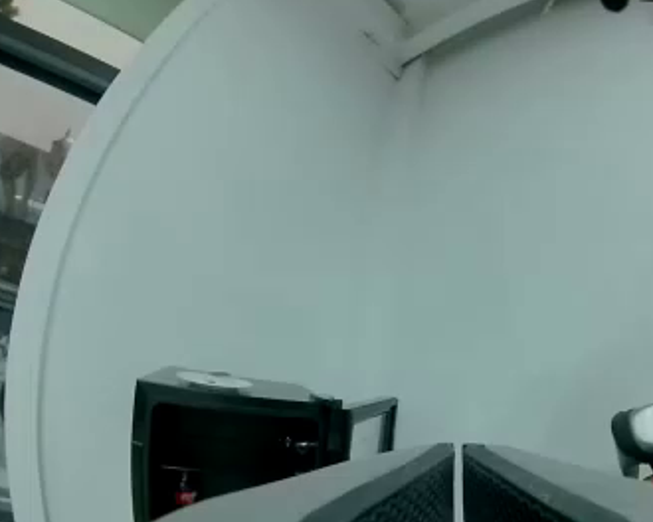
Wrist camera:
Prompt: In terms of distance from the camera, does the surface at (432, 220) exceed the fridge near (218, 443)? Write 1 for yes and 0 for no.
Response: 1

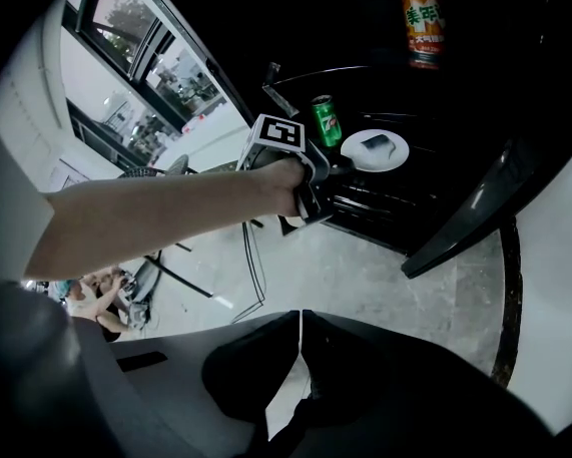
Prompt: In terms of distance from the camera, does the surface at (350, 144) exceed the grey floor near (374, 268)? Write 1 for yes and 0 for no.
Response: 0

